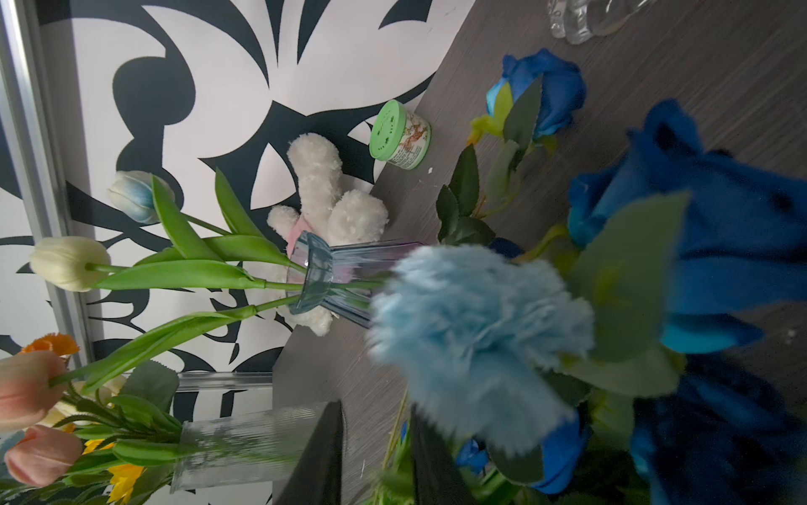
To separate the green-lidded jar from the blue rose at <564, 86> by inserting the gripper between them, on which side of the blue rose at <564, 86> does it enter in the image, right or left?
left
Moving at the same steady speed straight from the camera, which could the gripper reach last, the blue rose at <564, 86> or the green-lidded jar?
the green-lidded jar
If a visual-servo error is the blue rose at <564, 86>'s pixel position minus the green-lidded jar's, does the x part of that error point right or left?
right
